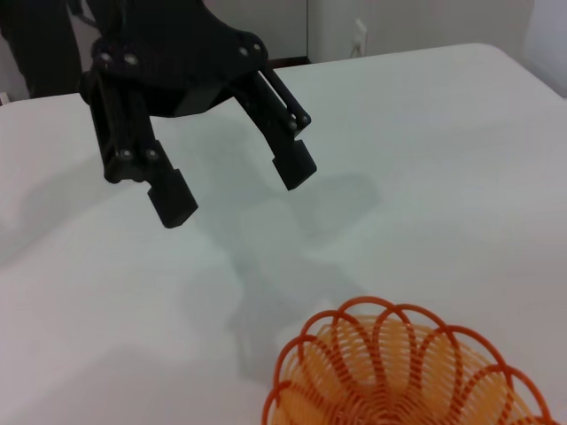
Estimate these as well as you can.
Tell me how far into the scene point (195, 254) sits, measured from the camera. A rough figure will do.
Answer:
41 centimetres.
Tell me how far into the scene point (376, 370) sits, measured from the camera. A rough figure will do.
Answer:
29 centimetres.
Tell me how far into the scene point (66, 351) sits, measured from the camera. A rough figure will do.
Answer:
34 centimetres.
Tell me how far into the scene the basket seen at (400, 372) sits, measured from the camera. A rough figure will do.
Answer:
29 centimetres.
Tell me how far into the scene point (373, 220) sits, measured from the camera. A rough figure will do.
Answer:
44 centimetres.
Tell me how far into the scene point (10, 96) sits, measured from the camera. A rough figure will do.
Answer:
190 centimetres.
